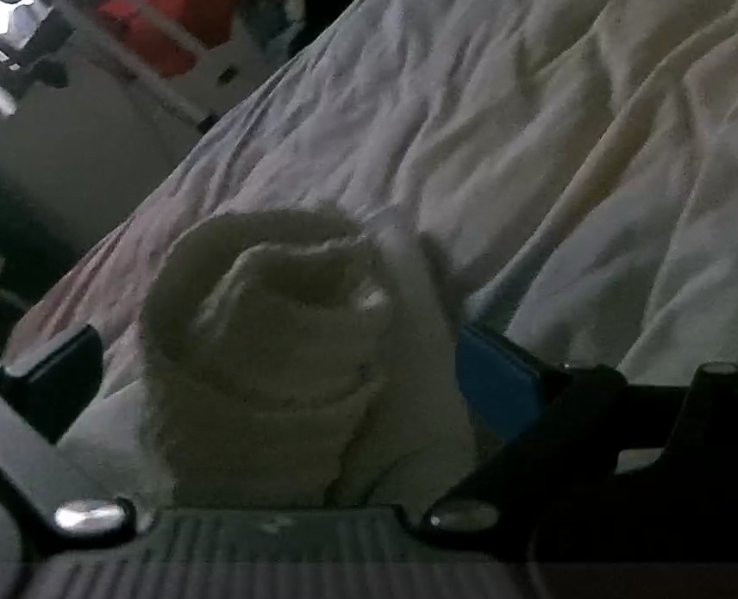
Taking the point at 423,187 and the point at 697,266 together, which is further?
the point at 423,187

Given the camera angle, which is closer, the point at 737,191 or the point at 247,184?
the point at 737,191

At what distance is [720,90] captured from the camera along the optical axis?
0.260m

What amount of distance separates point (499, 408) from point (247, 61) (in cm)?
144.4

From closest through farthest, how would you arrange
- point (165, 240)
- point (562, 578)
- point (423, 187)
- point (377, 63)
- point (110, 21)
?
point (562, 578)
point (423, 187)
point (377, 63)
point (165, 240)
point (110, 21)

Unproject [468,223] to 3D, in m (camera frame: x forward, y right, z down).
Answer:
(0.341, 0.054, -0.040)

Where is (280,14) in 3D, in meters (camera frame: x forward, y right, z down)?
(1.399, -0.200, -0.670)

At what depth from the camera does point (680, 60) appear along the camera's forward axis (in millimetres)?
286

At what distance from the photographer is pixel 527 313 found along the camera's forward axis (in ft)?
0.902

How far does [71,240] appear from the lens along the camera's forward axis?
200.0 cm

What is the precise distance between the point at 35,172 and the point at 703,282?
205.6 centimetres

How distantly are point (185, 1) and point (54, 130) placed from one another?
78.9 centimetres

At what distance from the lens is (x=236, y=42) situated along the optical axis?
4.595 ft

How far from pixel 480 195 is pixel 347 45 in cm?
31.7

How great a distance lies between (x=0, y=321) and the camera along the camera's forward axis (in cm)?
165.7

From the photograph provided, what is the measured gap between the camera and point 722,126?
0.808 feet

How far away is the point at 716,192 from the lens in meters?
0.231

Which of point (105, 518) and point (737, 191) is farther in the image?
point (737, 191)

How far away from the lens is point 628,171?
0.281 meters

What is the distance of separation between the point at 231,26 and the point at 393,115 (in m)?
1.036

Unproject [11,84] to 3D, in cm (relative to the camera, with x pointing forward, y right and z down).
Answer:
(172.7, -113.0, -65.9)

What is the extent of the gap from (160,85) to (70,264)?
1.118 meters

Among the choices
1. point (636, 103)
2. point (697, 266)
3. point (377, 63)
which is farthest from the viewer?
point (377, 63)
